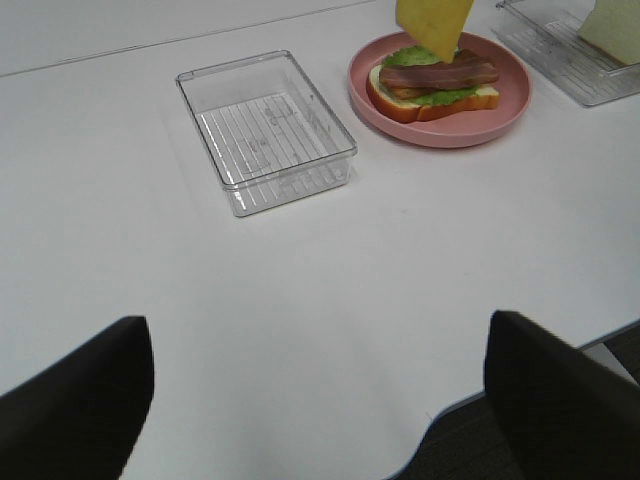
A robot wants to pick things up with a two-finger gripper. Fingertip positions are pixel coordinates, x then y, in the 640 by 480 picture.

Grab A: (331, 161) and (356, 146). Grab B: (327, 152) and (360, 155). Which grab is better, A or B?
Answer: B

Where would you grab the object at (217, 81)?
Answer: [[308, 142], [360, 136]]

